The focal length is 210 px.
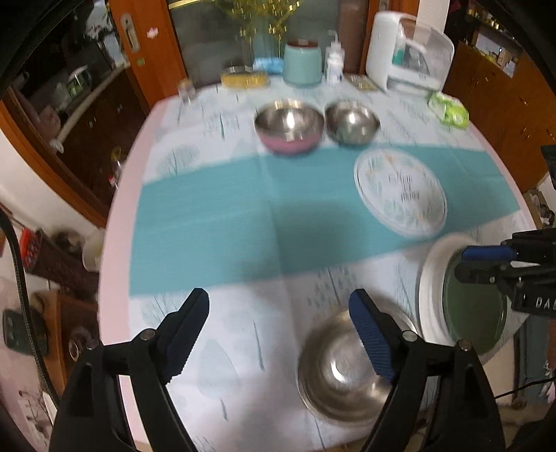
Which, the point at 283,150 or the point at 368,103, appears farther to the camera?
the point at 368,103

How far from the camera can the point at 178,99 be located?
0.521 metres

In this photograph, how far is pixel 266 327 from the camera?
0.824 feet

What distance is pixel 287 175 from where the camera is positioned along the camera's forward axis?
1.156ft

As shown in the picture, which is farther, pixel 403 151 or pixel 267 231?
pixel 403 151

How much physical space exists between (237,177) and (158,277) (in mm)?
209

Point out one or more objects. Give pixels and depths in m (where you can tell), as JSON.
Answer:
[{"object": "round table", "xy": [115, 243], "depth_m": 0.311}, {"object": "glazed panel", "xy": [215, 35]}, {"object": "white tree-print cloth", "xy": [243, 348], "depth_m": 0.240}, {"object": "broad teal band", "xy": [243, 216]}]

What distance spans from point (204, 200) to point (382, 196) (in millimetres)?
299

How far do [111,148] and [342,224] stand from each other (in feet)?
5.377

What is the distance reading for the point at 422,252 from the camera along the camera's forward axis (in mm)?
282

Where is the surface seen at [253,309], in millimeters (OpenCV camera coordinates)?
(-30, 94, 262)

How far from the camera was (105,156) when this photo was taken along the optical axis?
104.1 cm

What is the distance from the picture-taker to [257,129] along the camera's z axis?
0.314 meters

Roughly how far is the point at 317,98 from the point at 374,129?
0.697 feet

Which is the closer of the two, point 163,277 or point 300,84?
point 163,277

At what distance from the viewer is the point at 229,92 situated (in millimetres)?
505

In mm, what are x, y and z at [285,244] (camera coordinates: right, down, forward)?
(12, 12, 298)

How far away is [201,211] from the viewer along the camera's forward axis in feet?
1.077
